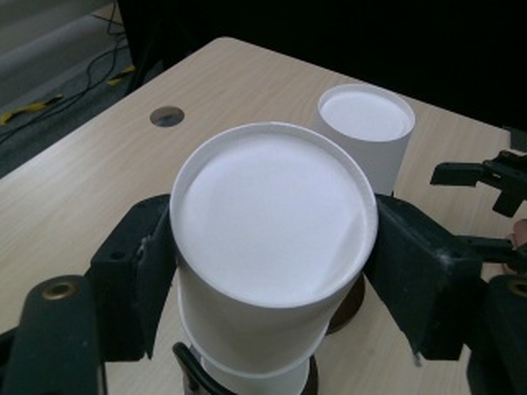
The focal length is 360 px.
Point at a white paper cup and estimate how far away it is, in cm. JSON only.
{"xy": [272, 201], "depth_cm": 9.3}
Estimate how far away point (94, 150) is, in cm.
46.9
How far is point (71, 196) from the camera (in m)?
0.418
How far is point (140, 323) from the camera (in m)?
0.073
